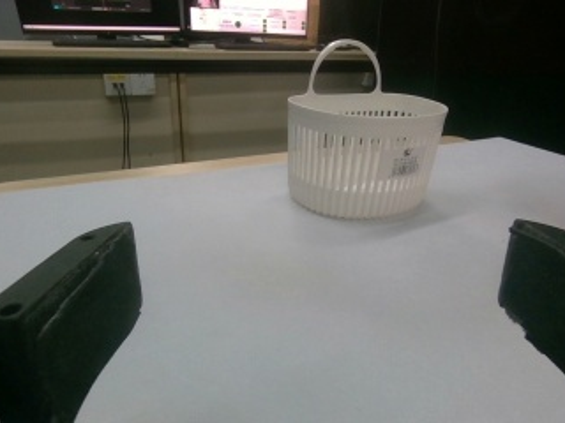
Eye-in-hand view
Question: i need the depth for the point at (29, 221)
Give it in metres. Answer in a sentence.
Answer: The camera is 0.337 m from the point at (29, 221).

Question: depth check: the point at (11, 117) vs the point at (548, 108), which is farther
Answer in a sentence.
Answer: The point at (11, 117) is the farther one.

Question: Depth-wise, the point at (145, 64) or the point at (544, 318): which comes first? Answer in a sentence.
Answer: The point at (544, 318) is in front.

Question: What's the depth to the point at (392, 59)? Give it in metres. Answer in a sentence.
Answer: Its depth is about 1.502 m.

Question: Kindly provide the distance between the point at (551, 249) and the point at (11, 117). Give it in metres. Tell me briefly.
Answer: Just about 1.524 m.

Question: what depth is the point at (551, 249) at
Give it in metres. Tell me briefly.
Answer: Maybe 0.075 m.

